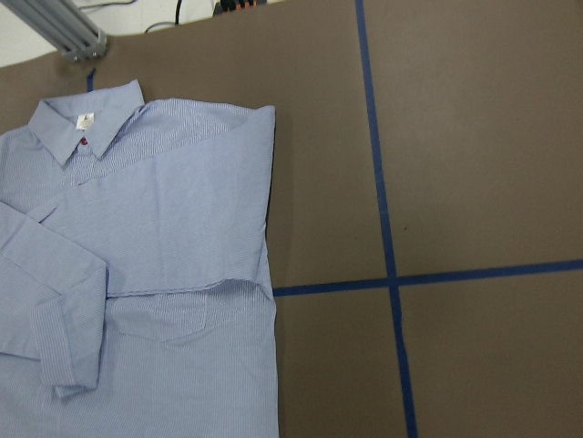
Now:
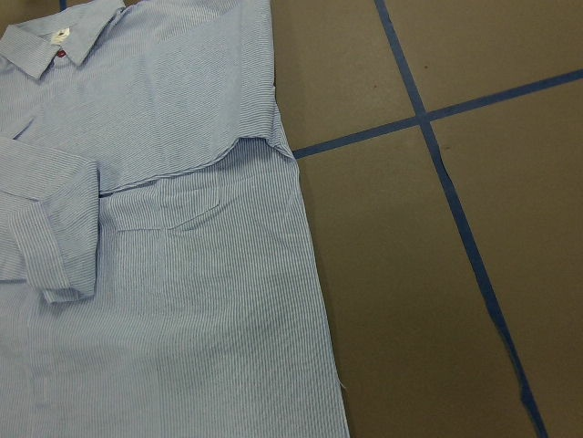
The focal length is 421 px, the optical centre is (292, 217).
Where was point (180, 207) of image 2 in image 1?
[172, 323]
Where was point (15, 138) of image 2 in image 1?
[40, 222]
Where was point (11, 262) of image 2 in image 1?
[31, 343]
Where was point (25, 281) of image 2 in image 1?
[40, 367]
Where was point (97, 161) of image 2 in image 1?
[107, 263]
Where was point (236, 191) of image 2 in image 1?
[220, 318]
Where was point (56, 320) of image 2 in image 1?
[64, 408]
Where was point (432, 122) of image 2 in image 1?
[400, 287]
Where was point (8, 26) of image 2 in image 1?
[40, 101]
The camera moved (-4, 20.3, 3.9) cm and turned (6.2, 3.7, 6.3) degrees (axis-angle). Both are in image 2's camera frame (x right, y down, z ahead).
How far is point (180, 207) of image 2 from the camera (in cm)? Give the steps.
Match in image 1: (172, 323)
Lens distortion: small
Corrected for the turn = (172, 323) rotated by (-6.2, -3.7, -6.3) degrees = (153, 391)
Parallax in y = 391 − 207 = 184 px
Pixels from centre = 391 − 217 = 174 px
Depth = (focal length × move down − pixels from centre × move ahead) ÷ parallax = (421 × 20.3 − 174 × 3.9) ÷ 184 = (8546.3 − 678.6) ÷ 184 = 7867.7 ÷ 184 = 42.8 cm
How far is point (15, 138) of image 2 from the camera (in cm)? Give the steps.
Match in image 1: (40, 222)
Lens distortion: small
Corrected for the turn = (40, 222) rotated by (-6.2, -3.7, -6.3) degrees = (3, 300)
Parallax in y = 300 − 138 = 162 px
Pixels from centre = 300 − 217 = 83 px
Depth = (focal length × move down − pixels from centre × move ahead) ÷ parallax = (421 × 20.3 − 83 × 3.9) ÷ 162 = (8546.3 − 323.7) ÷ 162 = 8222.6 ÷ 162 = 50.8 cm
